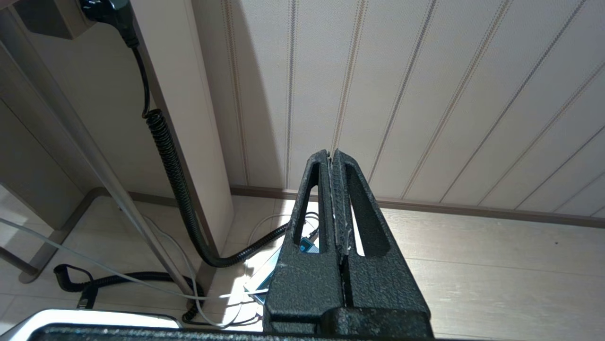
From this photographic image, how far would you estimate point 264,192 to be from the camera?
102.6cm

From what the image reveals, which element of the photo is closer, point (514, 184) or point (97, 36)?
point (97, 36)

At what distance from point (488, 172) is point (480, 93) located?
26.6 centimetres

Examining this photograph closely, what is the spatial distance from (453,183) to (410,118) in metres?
0.28

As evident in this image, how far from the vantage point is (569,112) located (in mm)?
605

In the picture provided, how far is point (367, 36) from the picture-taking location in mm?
570

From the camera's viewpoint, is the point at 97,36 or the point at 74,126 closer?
the point at 74,126

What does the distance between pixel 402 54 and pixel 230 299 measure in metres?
0.73

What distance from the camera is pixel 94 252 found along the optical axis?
0.88 m

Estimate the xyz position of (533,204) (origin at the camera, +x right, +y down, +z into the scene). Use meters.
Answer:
(0.671, 0.090, 0.853)

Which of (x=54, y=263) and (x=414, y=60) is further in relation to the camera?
(x=54, y=263)

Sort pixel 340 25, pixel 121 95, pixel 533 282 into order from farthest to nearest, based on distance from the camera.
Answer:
pixel 533 282 > pixel 121 95 > pixel 340 25

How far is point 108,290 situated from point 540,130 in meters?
1.15

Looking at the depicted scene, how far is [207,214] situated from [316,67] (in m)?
0.41

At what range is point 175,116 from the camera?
47.0 cm

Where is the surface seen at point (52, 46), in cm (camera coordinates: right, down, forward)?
(-49.8, -25.4, 59.9)

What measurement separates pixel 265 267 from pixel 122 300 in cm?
39.1

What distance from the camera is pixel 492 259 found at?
880 millimetres

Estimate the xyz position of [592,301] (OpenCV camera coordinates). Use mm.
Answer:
(803, 353, 814)

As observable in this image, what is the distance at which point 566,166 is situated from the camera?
719 mm

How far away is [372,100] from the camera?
0.68 meters

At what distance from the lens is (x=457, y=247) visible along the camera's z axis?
35.47 inches

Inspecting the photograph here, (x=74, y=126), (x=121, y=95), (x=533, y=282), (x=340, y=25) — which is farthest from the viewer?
(x=533, y=282)
